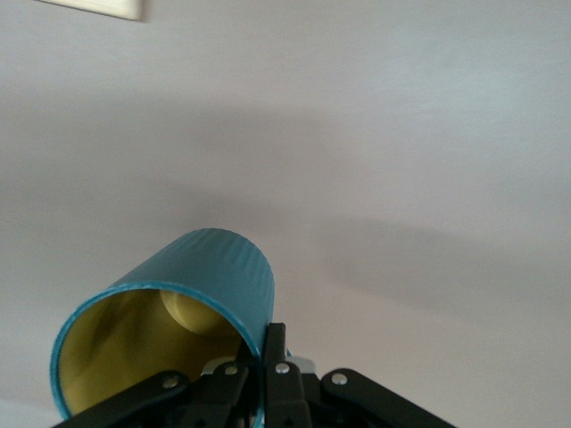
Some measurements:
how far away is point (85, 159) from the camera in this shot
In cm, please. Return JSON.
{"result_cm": 36.7}
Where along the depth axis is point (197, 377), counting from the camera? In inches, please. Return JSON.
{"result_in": 7.5}
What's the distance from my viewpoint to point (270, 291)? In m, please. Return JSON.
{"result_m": 0.184}
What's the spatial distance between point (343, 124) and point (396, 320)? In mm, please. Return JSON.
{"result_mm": 221}
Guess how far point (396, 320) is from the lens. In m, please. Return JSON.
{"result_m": 0.382}
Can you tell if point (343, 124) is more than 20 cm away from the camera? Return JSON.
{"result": true}
